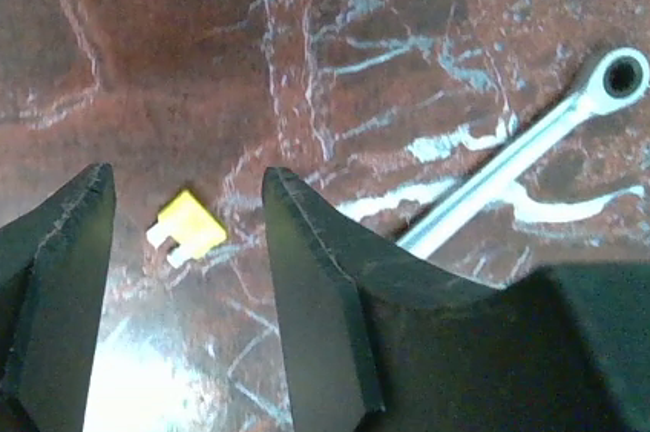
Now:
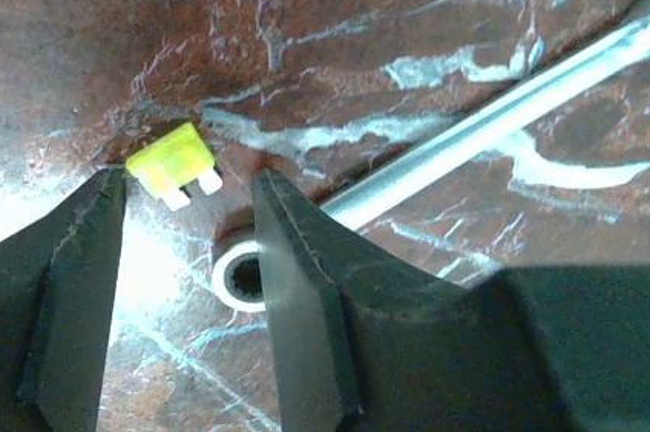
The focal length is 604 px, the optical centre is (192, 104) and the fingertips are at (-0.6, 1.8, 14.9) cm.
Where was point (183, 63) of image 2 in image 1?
[260, 163]
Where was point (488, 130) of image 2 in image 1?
[490, 185]
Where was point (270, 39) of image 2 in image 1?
[323, 137]
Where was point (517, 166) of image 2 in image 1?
[517, 210]
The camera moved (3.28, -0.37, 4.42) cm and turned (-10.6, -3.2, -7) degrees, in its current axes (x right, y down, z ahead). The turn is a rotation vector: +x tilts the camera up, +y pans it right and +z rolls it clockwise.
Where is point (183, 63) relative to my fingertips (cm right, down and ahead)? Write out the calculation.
Match in image 1: (260, 163)
Lens distortion: small
With the camera's turn undone = (260, 163) rotated by (10.6, 3.2, 7) degrees = (293, 61)
Shift in x = 293 − 183 = 110 px
Pixels from centre = 293 − 192 = 101 px
Depth = (focal length × move right − pixels from centre × move ahead) / shift = (604 × 3.28 − 101 × 4.42) / 110 = (1981.12 − 446.42) / 110 = 1534.7 / 110 = 14.0 cm
Right of the camera = (x − centre x) × depth / focal length = (183 − 192) × 14.0 / 604 = -0.2 cm
Down from the camera = (y − centre y) × depth / focal length = (63 − 104) × 14.0 / 604 = -1.0 cm
Offset = (right, down, depth) − fingertips = (-0.2, -1.0, 14.0) − (-0.6, 1.8, 14.9) = (0.4, -2.8, -0.9) cm
Between the fingers? no
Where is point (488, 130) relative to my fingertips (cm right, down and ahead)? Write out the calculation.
Match in image 1: (490, 185)
Lens distortion: small
With the camera's turn undone = (490, 185) rotated by (10.6, 3.2, 7) degrees = (523, 112)
Shift in x = 523 − 488 = 35 px
Pixels from centre = 523 − 192 = 331 px
Depth = (focal length × move right − pixels from centre × move ahead) / shift = (604 × 3.28 − 331 × 4.42) / 35 = (1981.12 − 1463.02) / 35 = 518.1 / 35 = 14.8 cm
Right of the camera = (x − centre x) × depth / focal length = (488 − 192) × 14.8 / 604 = 7.3 cm
Down from the camera = (y − centre y) × depth / focal length = (130 − 104) × 14.8 / 604 = 0.6 cm
Offset = (right, down, depth) − fingertips = (7.3, 0.6, 14.8) − (-0.6, 1.8, 14.9) = (7.9, -1.2, -0.1) cm
Between the fingers? no
